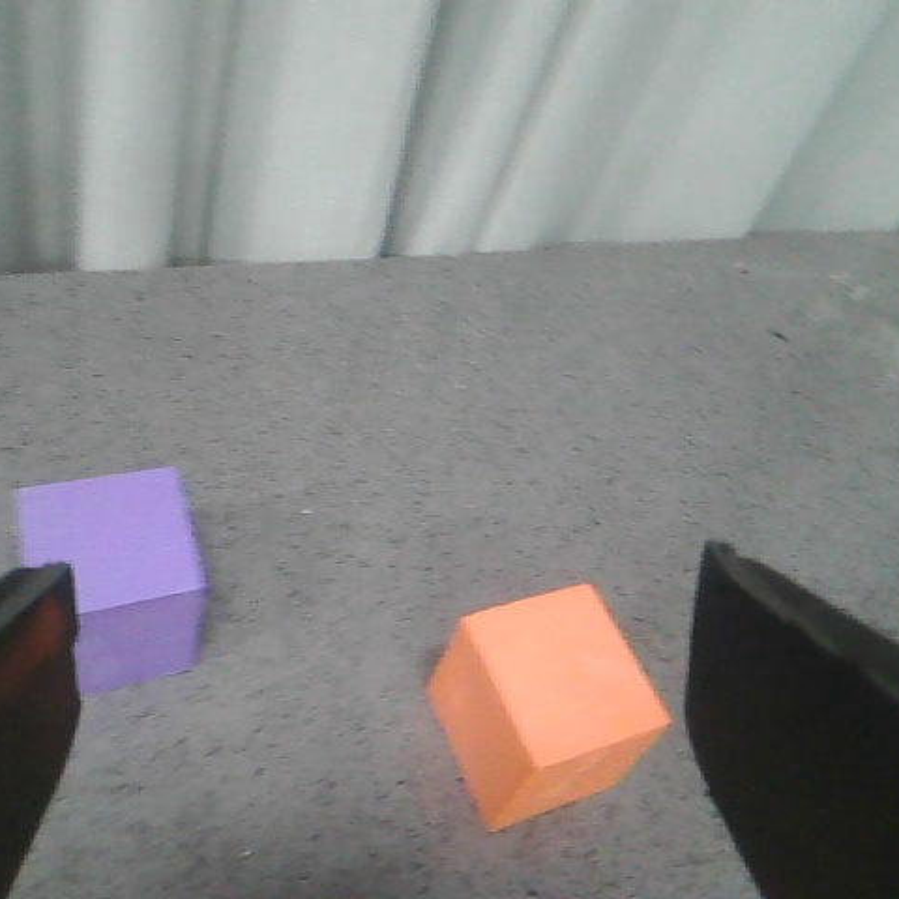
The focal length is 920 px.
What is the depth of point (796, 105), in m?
0.644
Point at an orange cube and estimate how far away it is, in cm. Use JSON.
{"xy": [549, 707], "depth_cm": 33.1}
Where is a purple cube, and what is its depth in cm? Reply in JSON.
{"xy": [124, 534], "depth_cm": 35.0}
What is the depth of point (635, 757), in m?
0.353
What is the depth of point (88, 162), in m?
0.514
